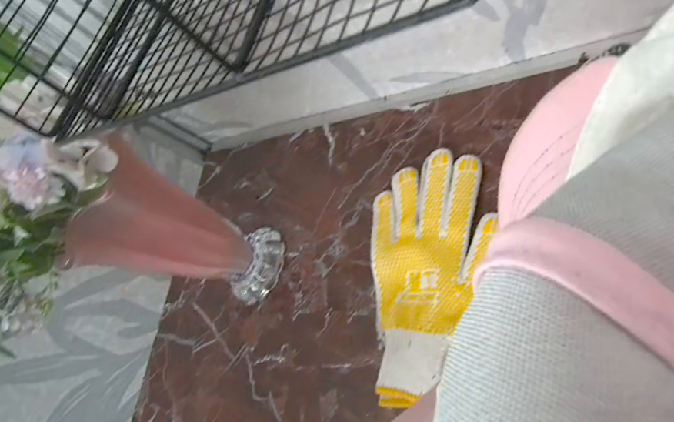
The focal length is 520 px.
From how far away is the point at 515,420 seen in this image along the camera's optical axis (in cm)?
8.1

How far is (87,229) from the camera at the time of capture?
0.52 m

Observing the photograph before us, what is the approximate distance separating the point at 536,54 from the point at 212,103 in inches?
19.04

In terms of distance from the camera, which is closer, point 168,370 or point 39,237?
point 39,237

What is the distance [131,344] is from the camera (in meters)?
0.88

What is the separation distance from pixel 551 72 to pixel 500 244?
43.8cm

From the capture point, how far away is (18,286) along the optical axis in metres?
0.51

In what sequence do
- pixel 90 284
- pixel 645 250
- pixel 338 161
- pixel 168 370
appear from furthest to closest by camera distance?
pixel 90 284
pixel 168 370
pixel 338 161
pixel 645 250

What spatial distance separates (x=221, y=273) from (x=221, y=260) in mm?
26

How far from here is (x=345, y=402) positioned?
52.2cm

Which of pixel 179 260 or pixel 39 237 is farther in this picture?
pixel 179 260

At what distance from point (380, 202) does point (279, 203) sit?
7.91 inches

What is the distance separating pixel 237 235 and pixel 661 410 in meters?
0.60

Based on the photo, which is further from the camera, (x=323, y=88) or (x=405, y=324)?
(x=323, y=88)

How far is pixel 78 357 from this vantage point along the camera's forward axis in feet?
2.74

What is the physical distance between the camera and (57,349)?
82.0cm

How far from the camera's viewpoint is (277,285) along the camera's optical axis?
667 millimetres

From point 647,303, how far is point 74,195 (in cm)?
48.3

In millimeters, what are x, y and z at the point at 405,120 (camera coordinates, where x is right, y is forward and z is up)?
(83, 601, 95)

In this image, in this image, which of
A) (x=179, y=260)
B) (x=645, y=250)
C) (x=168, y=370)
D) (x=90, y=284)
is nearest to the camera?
(x=645, y=250)

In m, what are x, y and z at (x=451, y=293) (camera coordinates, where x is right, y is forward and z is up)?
(0.104, 0.453, -0.069)

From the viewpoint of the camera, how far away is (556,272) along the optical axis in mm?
93

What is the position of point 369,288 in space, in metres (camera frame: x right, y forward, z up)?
(0.038, 0.551, -0.077)
